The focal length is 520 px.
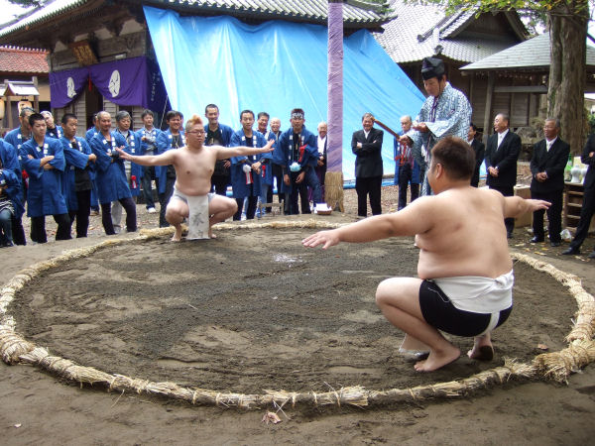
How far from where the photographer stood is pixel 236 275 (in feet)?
11.7

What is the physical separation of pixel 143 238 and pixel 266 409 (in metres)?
3.17

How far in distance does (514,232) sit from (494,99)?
9670 millimetres

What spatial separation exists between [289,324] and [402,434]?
1067 millimetres

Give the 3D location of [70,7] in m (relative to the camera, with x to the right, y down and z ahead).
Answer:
(-3.81, -3.63, 8.80)

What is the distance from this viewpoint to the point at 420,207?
1.87 m

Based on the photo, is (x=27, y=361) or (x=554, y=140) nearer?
(x=27, y=361)

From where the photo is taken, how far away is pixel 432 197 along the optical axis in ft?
6.24

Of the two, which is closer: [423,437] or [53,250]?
[423,437]

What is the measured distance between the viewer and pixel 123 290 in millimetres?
3252

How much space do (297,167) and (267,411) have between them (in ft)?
14.0

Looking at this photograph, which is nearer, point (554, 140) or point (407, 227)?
point (407, 227)

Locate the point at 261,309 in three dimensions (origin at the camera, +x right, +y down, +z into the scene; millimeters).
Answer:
(-201, 482, 2906)

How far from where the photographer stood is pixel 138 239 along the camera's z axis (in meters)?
4.71

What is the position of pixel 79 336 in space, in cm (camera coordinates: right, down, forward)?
(-107, 56, 258)

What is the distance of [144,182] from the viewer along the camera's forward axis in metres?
7.55

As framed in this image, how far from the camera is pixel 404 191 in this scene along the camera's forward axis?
6.50 m

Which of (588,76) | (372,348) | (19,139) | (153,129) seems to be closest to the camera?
(372,348)

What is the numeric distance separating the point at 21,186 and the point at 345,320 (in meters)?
3.33

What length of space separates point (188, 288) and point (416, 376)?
1.65 metres

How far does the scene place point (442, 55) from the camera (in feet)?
42.8

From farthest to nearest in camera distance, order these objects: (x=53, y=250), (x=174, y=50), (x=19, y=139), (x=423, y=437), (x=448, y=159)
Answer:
(x=174, y=50)
(x=19, y=139)
(x=53, y=250)
(x=448, y=159)
(x=423, y=437)

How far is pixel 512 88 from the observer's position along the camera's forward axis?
13.0m
